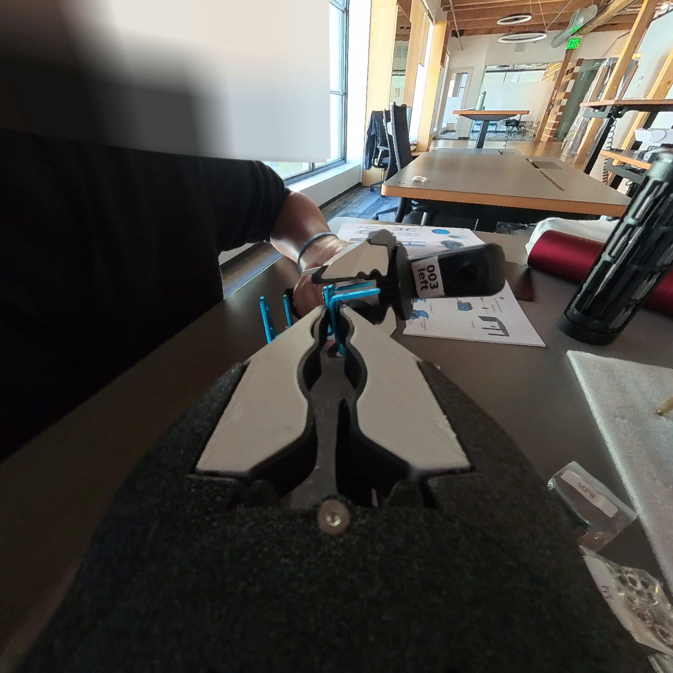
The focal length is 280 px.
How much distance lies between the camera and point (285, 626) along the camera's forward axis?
40 millimetres

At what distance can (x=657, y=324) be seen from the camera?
35.0 cm

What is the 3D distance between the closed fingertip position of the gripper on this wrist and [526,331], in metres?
0.292

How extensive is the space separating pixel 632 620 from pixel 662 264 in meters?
0.289

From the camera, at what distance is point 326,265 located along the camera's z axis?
0.171m

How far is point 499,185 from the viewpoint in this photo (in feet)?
3.339

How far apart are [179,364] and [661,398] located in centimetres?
45.7

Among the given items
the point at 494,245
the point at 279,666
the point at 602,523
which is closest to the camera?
the point at 279,666

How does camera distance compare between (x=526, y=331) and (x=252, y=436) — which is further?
(x=526, y=331)

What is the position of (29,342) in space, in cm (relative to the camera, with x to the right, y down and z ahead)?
(-23.0, 0.4, 21.1)

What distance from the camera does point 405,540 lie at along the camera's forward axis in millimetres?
48

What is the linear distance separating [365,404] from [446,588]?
0.138 feet

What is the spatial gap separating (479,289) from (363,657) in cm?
25.9

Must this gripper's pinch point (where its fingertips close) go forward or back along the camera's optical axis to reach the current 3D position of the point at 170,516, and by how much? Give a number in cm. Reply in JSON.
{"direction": "back", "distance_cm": 9.7}

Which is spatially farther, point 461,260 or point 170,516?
point 461,260

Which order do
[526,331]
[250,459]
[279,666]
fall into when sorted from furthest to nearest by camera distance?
[526,331] > [250,459] > [279,666]

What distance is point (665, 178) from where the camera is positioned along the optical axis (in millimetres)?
239

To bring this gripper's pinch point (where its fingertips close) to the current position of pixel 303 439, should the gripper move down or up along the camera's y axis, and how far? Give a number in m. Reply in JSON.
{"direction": "down", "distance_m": 0.041}

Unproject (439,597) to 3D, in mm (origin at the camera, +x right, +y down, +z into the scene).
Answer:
(15, 39, 42)

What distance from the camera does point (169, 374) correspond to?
28.2 cm

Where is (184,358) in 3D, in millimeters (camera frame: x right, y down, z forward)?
(-161, 24, 300)

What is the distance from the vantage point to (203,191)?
13.26 inches

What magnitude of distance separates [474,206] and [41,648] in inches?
45.86

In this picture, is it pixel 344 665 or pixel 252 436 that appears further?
pixel 252 436

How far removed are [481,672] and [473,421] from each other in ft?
0.153

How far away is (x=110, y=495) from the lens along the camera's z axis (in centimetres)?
19.2

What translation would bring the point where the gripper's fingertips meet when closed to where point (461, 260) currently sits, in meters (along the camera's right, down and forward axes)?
(0.113, -0.053, 0.101)
